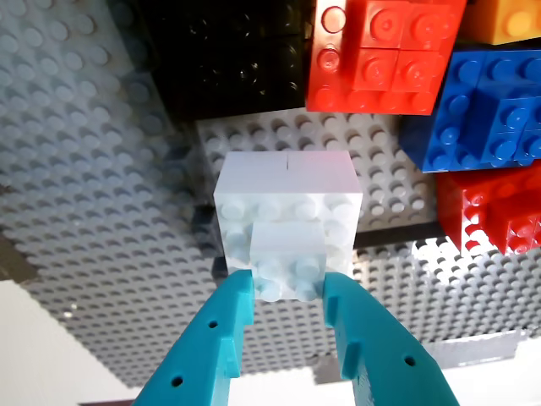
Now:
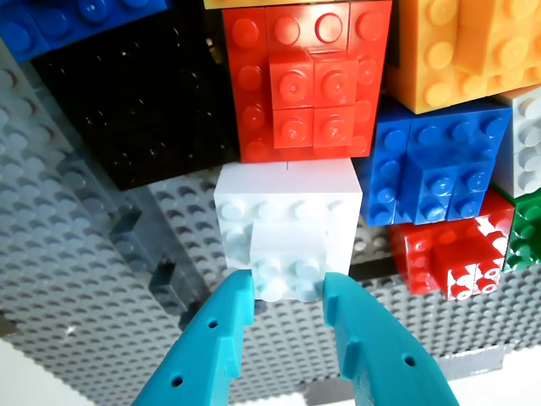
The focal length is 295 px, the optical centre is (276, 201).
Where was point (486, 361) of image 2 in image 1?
[502, 348]
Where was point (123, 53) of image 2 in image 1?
out of view
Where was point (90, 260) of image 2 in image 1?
[126, 202]
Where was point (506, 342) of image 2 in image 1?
[523, 328]
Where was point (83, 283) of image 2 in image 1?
[115, 227]
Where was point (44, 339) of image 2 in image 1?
[63, 289]
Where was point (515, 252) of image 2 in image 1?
out of view
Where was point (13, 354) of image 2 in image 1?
[29, 304]
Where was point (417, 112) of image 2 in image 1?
[495, 43]
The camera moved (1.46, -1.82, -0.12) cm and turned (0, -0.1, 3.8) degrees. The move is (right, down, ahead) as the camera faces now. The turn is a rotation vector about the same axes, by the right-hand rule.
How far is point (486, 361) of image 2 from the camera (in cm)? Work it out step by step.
Match in image 1: (502, 348)
Lens distortion: small
Corrected for the turn = (502, 348) rotated by (0, 0.1, -3.8) degrees = (512, 333)
Shift in y = 333 − 361 = -28 px
Pixels from centre = 333 − 201 = 132 px
Depth = (focal length × move down − pixels from centre × move ahead) ÷ shift = (295 × (-1.82) − 132 × (-0.12)) ÷ (-28) = (-536.9 − (-15.84)) ÷ (-28) = -521.06 ÷ (-28) = 18.6 cm
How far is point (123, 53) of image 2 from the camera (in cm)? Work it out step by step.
Match in image 1: out of view, so can't triangulate
Depth ≈ 5.7 cm
